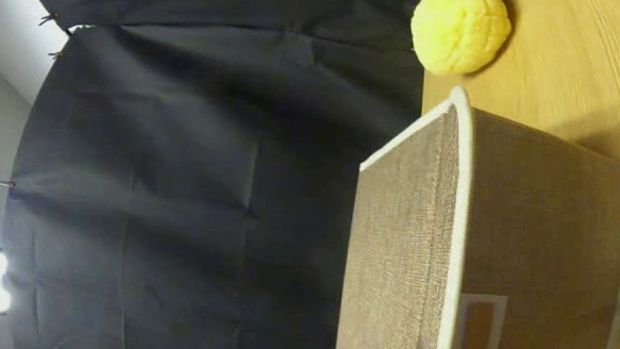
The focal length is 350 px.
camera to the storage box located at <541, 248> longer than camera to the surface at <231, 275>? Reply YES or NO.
NO

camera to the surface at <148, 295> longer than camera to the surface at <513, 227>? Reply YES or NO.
YES

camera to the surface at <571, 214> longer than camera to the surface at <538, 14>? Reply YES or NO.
NO

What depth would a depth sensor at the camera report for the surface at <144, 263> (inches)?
36.0 inches

